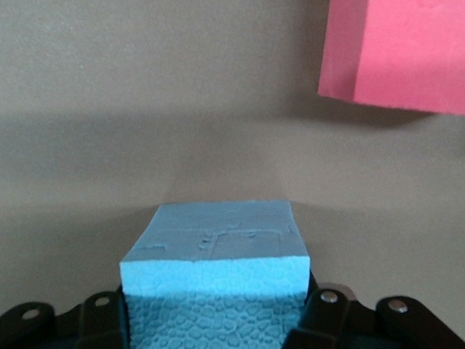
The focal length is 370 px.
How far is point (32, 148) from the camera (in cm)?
16.9
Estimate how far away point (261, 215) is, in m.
0.147
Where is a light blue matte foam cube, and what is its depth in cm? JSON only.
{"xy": [214, 275], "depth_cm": 10.9}
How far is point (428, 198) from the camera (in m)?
0.168
